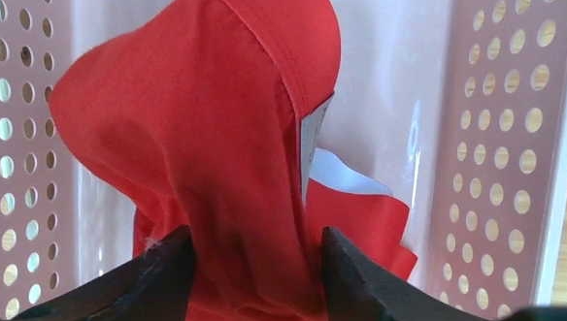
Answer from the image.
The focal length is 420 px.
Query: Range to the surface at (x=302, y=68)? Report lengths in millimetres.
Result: 131 mm
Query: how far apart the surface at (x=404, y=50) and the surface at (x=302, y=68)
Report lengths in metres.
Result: 0.103 m
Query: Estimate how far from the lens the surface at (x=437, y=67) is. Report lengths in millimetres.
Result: 216 mm
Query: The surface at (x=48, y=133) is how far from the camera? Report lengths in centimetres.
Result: 18.9 cm
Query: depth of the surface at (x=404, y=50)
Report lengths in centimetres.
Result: 21.4 cm
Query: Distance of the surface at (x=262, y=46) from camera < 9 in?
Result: Yes
